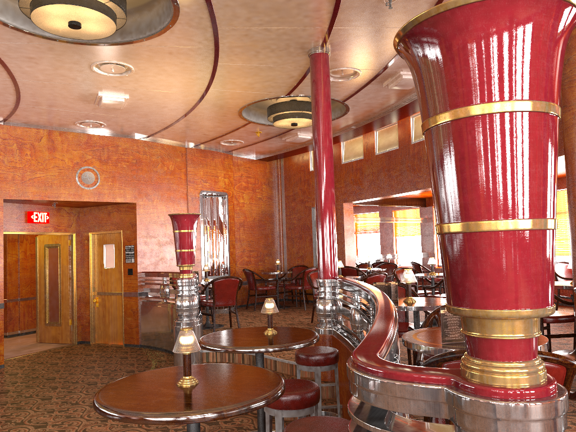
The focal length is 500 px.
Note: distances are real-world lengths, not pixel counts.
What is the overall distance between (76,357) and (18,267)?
350 cm

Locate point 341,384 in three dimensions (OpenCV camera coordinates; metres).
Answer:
(0.48, 1.47, 4.53)

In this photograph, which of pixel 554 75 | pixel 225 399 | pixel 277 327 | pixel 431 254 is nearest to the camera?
pixel 554 75

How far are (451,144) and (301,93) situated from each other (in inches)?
227

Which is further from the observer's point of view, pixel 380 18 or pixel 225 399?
pixel 380 18

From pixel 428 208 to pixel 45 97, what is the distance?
838 cm

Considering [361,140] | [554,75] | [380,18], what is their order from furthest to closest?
[361,140] > [380,18] > [554,75]

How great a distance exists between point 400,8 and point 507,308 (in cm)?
394

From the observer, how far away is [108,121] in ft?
24.9

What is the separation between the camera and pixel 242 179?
34.7ft

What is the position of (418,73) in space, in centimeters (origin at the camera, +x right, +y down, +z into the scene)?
(28, -33, 109)

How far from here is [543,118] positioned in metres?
0.97

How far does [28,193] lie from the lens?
7.55 m

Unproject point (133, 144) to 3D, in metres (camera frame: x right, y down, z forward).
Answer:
(-2.65, -1.34, 8.57)

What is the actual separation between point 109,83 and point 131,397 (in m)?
4.76

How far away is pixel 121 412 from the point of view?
192 cm

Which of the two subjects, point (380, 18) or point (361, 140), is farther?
point (361, 140)

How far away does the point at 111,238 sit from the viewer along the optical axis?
8869mm

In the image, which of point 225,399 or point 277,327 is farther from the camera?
point 277,327

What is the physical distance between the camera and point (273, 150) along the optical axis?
1025 centimetres

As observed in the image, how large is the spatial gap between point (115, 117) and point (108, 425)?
453 centimetres

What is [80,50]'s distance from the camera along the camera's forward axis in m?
4.97

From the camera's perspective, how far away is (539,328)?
3.36ft
